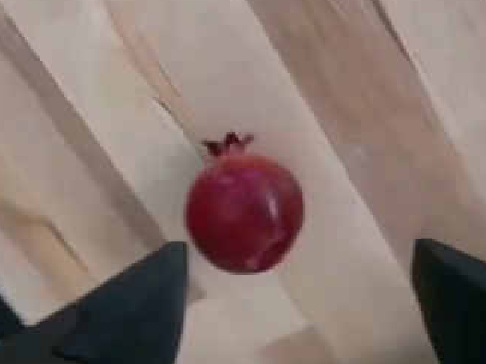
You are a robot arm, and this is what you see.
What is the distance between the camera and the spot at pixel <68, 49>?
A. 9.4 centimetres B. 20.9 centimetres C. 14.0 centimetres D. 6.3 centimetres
B.
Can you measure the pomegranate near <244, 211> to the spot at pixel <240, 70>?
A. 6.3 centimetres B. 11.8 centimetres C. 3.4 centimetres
A.
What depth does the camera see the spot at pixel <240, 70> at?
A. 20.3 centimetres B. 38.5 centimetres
A.
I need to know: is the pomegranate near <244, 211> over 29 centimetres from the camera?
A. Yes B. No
B.
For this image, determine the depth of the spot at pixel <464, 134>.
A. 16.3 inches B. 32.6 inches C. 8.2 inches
C.
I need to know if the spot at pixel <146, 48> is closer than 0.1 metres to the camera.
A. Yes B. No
B.
